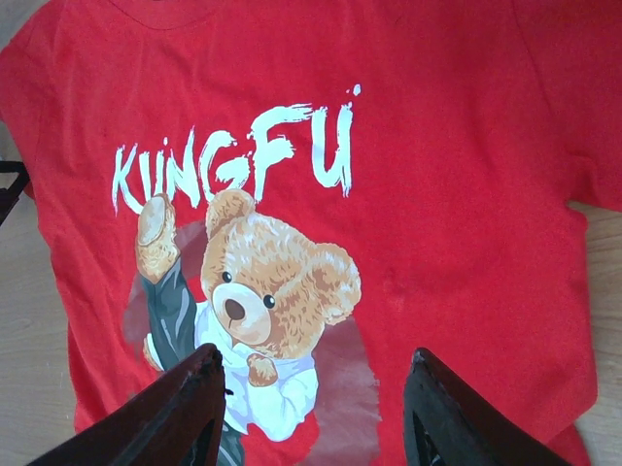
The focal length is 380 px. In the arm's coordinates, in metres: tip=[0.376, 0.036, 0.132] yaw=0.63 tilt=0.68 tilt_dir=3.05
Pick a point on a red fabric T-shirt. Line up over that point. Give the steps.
Red fabric T-shirt: at (409, 145)
Going straight down, the gripper lands at: (436, 282)
Gap right in the image ≈ -0.014 m
Gap up in the image ≈ 0.071 m
Image right, in the arm's axes = (cos(yaw), sin(yaw)) = (cos(0.63), sin(0.63)) = (0.808, 0.589)
Image up, in the arm's axes = (-sin(yaw), cos(yaw)) = (-0.589, 0.808)
Move = gap right × image right + gap up × image up = -0.014 × (0.808, 0.589) + 0.071 × (-0.589, 0.808) = (-0.053, 0.049) m
New position = tip + move = (0.376, 0.036) + (-0.053, 0.049) = (0.323, 0.085) m
Length of the move = √((-0.053)² + 0.049²) = 0.072 m
Lined up before the move (within 0.02 m)? 0.072 ≥ 0.02, so no
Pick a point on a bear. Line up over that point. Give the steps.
Bear: at (275, 285)
Going straight down, the gripper lands at: (436, 282)
Gap right in the image ≈ -0.106 m
Gap up in the image ≈ -0.013 m
Image right, in the arm's axes = (cos(yaw), sin(yaw)) = (cos(0.63), sin(0.63)) = (0.808, 0.589)
Image up, in the arm's axes = (-sin(yaw), cos(yaw)) = (-0.589, 0.808)
Move = gap right × image right + gap up × image up = -0.106 × (0.808, 0.589) + (-0.013) × (-0.589, 0.808) = (-0.078, -0.073) m
New position = tip + move = (0.376, 0.036) + (-0.078, -0.073) = (0.298, -0.037) m
Length of the move = √((-0.078)² + (-0.073)²) = 0.107 m
Lined up before the move (within 0.02 m)? 0.107 ≥ 0.02, so no
